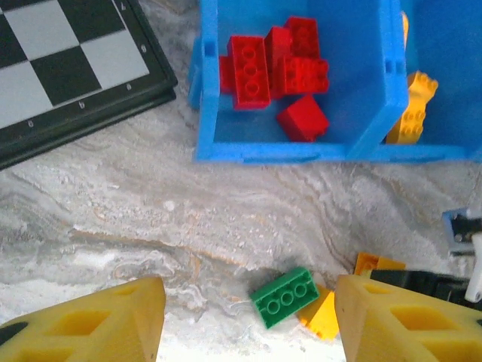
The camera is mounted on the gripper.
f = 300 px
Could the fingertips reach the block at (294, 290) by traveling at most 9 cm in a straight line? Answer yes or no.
no
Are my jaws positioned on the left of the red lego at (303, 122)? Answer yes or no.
yes
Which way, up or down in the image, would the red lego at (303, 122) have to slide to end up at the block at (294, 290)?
down
